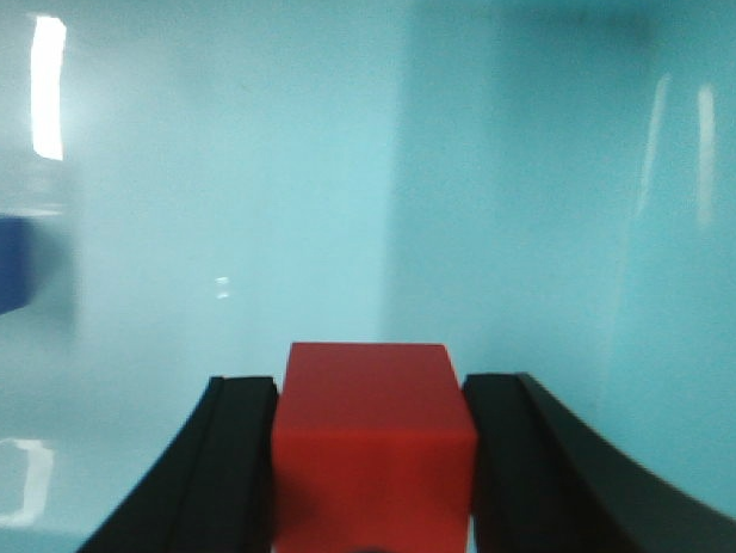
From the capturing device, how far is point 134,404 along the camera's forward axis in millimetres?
233

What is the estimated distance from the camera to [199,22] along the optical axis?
21.0cm

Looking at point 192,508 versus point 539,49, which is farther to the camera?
point 539,49

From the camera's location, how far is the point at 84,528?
23.7cm

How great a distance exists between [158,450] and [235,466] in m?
0.167

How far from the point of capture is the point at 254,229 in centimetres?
22.2

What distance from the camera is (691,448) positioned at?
19.0 centimetres

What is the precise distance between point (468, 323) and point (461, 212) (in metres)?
0.043

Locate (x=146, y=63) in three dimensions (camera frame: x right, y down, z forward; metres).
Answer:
(-0.080, -0.077, 0.212)

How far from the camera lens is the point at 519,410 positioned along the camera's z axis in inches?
4.05

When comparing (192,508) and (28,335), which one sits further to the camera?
(28,335)

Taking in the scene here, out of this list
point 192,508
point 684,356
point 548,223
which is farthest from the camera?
point 548,223

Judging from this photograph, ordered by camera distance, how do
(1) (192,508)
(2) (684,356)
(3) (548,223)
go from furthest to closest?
(3) (548,223)
(2) (684,356)
(1) (192,508)

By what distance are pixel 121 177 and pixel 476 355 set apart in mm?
150

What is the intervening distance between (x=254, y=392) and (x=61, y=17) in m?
0.178

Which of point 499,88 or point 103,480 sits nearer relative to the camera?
point 499,88

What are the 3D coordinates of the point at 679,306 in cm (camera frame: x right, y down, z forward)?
(10.6, 1.0, 20.3)

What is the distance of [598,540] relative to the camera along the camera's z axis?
7.1 cm

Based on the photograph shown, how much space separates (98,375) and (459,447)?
0.593 feet

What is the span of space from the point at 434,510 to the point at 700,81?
0.171 meters

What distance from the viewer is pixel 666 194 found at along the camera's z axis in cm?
21.0

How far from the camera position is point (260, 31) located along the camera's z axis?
0.691 feet

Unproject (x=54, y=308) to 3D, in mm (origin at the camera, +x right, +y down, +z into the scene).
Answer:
(-119, 12, 227)
